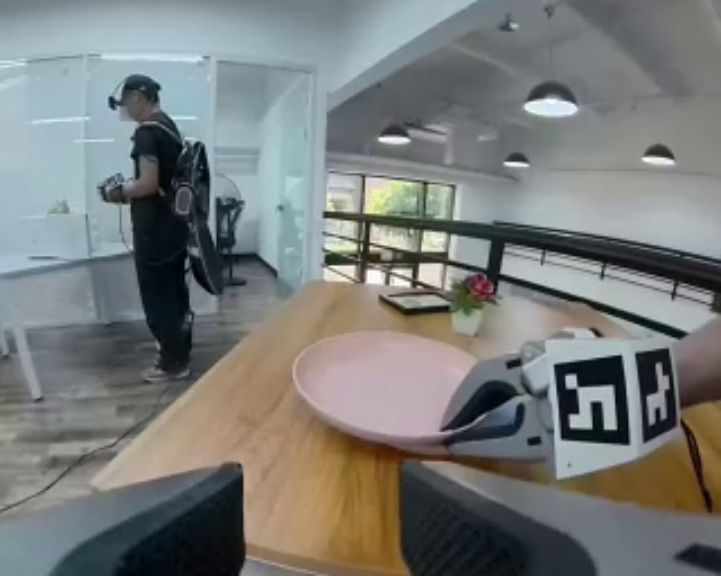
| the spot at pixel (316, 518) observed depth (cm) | 27.3 |
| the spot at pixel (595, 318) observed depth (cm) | 96.6 |
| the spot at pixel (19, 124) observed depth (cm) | 177.5 |
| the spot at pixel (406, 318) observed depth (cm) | 85.7 |
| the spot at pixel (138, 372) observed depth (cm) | 179.2 |
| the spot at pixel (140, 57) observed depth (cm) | 213.4 |
